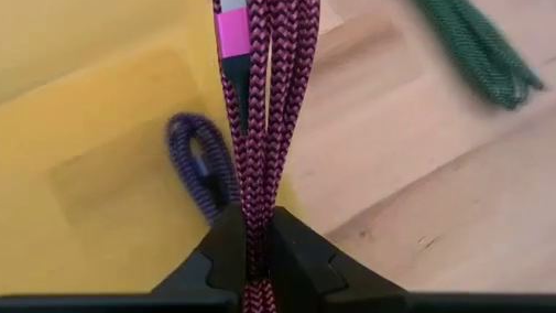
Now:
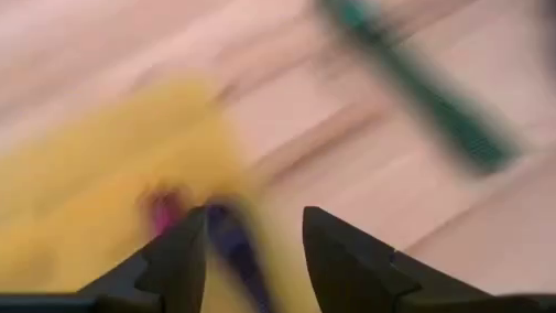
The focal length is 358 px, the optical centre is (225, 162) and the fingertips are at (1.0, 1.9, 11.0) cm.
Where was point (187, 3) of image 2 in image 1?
out of view
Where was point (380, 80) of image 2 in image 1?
out of view
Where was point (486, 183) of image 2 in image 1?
[497, 120]
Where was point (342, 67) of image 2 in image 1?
out of view
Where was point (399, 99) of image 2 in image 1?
[415, 13]
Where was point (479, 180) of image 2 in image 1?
[491, 116]
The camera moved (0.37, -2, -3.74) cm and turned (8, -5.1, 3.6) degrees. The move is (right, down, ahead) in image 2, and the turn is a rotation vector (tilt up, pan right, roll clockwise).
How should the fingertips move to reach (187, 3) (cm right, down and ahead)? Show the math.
Same point in image 1: out of view, so can't triangulate
Depth by eye: about 26.0 cm
Right of the camera = (x - centre x) * depth / focal length = (187 - 225) * 26.0 / 358 = -2.8 cm
Down from the camera = (y - centre y) * depth / focal length = (3 - 162) * 26.0 / 358 = -11.5 cm
From the fingertips = (right, down, depth) - fingertips = (-2.8, -11.5, 26.0) - (1.0, 1.9, 11.0) = (-3.8, -13.4, 15.0) cm
Between the fingers? no
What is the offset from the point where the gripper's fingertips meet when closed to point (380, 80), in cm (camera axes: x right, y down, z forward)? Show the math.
Same point in image 1: out of view, so can't triangulate
Depth by eye: about 23.8 cm
Right of the camera = (x - centre x) * depth / focal length = (380 - 225) * 23.8 / 358 = 10.3 cm
Down from the camera = (y - centre y) * depth / focal length = (80 - 162) * 23.8 / 358 = -5.5 cm
From the fingertips = (right, down, depth) - fingertips = (10.3, -5.5, 23.8) - (1.0, 1.9, 11.0) = (9.3, -7.4, 12.8) cm
Between the fingers? no
